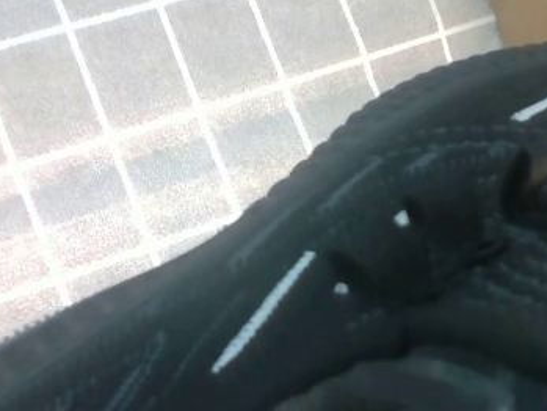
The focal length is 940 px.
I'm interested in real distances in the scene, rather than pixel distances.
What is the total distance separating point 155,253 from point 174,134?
1.99 inches

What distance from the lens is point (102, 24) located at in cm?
39.8

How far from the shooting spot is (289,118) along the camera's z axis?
1.341 ft

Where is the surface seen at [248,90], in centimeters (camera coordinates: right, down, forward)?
(-1.1, -4.9, 40.7)

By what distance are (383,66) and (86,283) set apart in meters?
0.160

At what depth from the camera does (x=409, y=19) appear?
0.429 m

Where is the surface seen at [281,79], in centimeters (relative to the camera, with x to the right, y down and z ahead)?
(0.3, -5.4, 41.1)

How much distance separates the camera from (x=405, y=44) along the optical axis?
42.6 centimetres

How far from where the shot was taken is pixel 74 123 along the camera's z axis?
388mm

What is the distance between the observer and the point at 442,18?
0.432 metres

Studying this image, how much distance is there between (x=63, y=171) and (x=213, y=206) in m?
0.062

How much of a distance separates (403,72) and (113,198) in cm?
14.0

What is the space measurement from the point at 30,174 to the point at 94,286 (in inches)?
2.00

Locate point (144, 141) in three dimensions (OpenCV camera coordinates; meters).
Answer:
(-0.053, -0.026, 0.393)

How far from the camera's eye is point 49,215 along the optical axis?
0.380 meters

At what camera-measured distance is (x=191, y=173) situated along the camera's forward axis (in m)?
0.396

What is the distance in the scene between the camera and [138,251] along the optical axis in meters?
0.385
